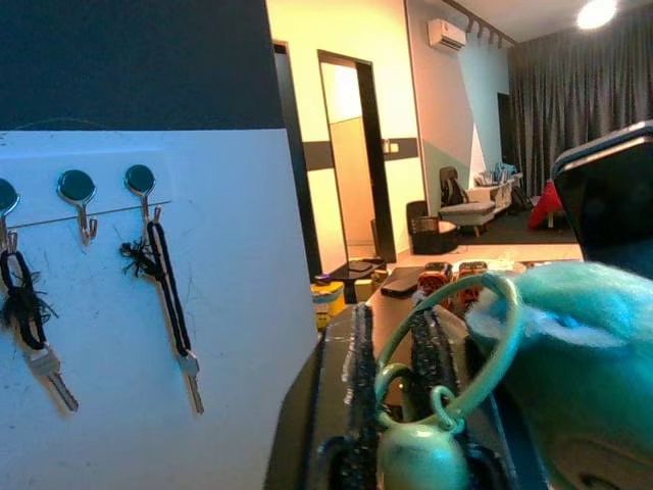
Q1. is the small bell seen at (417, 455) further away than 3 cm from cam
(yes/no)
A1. Yes.

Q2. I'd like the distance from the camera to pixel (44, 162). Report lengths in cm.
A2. Approximately 24.5 cm.

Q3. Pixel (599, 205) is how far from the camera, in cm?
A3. Depth: 16.4 cm.

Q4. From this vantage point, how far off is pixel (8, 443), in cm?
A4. I'd say 22.4 cm.

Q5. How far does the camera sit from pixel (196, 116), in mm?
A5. 331 mm, roughly.

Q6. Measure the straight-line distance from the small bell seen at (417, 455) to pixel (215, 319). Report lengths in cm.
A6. Best guess: 29.1 cm.

